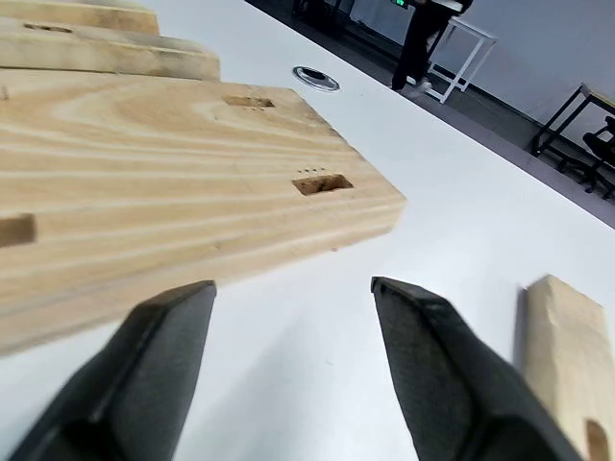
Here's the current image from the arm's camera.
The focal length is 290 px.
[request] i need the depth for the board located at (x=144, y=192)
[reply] 12.0 cm
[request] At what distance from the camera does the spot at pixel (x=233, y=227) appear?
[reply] 12.3 cm
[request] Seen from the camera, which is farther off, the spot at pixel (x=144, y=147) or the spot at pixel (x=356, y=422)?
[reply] the spot at pixel (x=144, y=147)
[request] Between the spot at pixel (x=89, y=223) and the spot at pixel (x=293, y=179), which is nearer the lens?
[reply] the spot at pixel (x=89, y=223)
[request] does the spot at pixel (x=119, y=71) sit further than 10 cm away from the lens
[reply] yes
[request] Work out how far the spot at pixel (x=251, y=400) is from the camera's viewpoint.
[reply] 9.9 cm
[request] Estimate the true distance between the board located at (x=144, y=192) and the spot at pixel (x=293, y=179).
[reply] 7.2 cm
